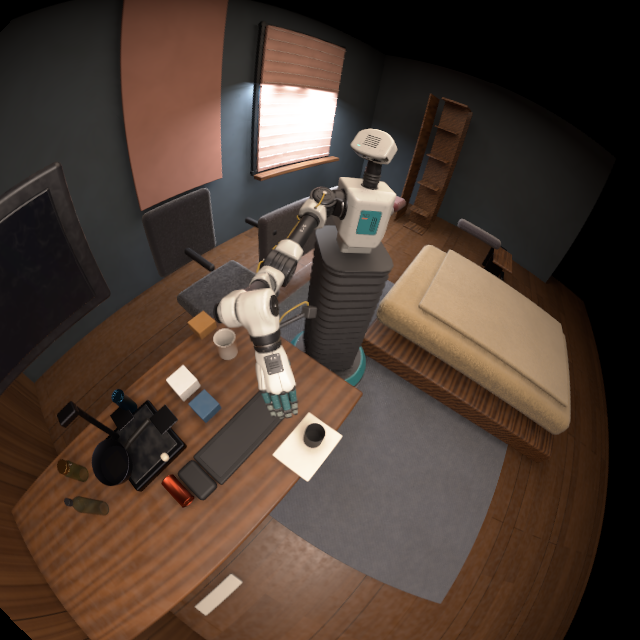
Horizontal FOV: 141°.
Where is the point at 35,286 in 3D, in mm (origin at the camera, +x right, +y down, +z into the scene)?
(-605, -71, 307)

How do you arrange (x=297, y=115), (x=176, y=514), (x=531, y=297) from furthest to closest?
(x=531, y=297) → (x=297, y=115) → (x=176, y=514)

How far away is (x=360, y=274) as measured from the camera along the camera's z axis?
1037 mm

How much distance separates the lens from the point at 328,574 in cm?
100.1

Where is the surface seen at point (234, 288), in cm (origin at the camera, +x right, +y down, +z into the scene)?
(-59.5, -21.9, 172.9)

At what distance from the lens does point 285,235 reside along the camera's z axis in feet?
6.73

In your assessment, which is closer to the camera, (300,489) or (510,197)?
(300,489)

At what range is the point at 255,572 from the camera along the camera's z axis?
3.152 feet

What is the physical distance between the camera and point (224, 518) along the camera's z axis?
0.65 metres

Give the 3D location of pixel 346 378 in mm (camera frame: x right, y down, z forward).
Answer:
(170, 375, 1627)

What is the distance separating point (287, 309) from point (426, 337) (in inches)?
47.62

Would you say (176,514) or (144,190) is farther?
(144,190)

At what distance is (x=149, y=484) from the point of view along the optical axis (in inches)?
26.04

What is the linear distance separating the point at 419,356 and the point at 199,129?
264.0 cm

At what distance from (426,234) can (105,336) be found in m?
4.38

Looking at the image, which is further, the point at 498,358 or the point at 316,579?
the point at 498,358

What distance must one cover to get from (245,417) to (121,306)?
6.962ft

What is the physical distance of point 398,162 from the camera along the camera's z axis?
13.473 ft

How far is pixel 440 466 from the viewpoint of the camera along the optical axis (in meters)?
1.50

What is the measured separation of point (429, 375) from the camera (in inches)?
68.99

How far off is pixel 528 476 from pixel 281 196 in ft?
13.91

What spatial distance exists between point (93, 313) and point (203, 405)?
1.96 m

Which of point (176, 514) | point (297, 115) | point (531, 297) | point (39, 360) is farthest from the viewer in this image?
point (531, 297)
